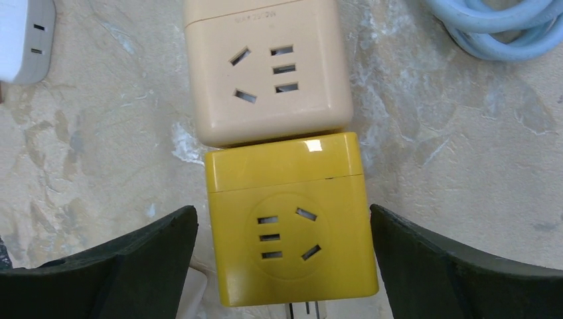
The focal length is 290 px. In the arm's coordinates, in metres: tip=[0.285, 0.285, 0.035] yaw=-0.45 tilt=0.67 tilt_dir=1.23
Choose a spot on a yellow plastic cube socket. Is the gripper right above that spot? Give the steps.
Yellow plastic cube socket: pixel (288, 202)
Where the gripper would land: (283, 214)
Gap right in the picture ≈ 0.006 m
Gap up in the picture ≈ 0.020 m
Picture right, in the arm's axes = (cos(yaw), sin(yaw)) = (cos(-0.45), sin(-0.45)) = (0.900, -0.435)
Picture up, in the arm's axes = (-sin(yaw), cos(yaw)) = (0.435, 0.900)
Move = gap right × picture right + gap up × picture up = 0.006 × (0.900, -0.435) + 0.020 × (0.435, 0.900) = (0.014, 0.015) m
Target = tip + move = (0.285, 0.285) + (0.014, 0.015) = (0.299, 0.300) m
Length of the move = √(0.014² + 0.015²) = 0.021 m
Lined up (within 0.02 m)? 0.021 ≥ 0.02, so no
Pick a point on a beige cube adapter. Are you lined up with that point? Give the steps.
Beige cube adapter: pixel (268, 68)
Where the gripper would land: (283, 214)
Gap right in the picture ≈ -0.001 m
Gap up in the picture ≈ 0.064 m
Picture right, in the arm's axes = (cos(yaw), sin(yaw)) = (cos(-0.45), sin(-0.45)) = (0.900, -0.435)
Picture up, in the arm's axes = (-sin(yaw), cos(yaw)) = (0.435, 0.900)
Move = gap right × picture right + gap up × picture up = -0.001 × (0.900, -0.435) + 0.064 × (0.435, 0.900) = (0.027, 0.058) m
Target = tip + move = (0.285, 0.285) + (0.027, 0.058) = (0.312, 0.343) m
Length of the move = √(0.027² + 0.058²) = 0.064 m
Lined up (within 0.02 m)? 0.064 ≥ 0.02, so no
